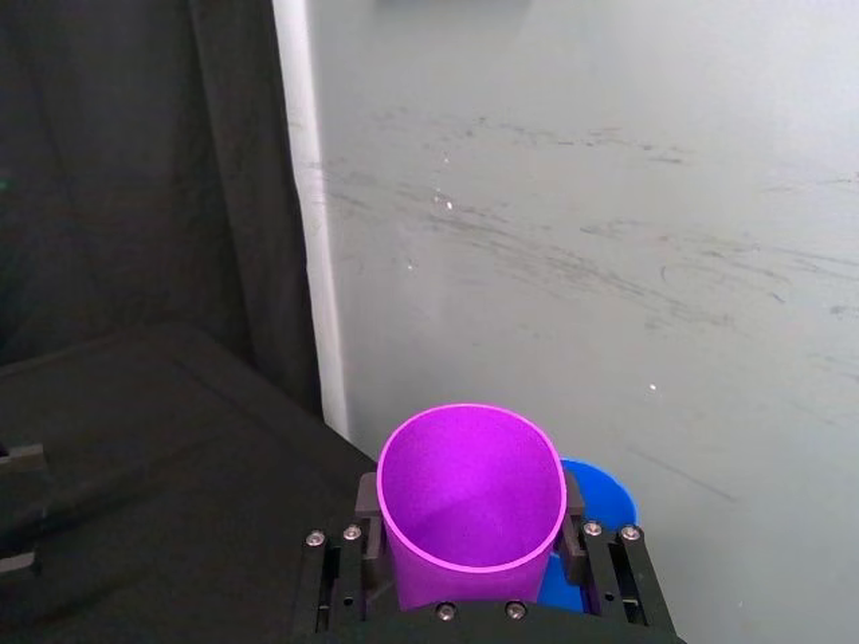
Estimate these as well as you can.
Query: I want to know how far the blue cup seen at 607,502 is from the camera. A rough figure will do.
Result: 10 inches
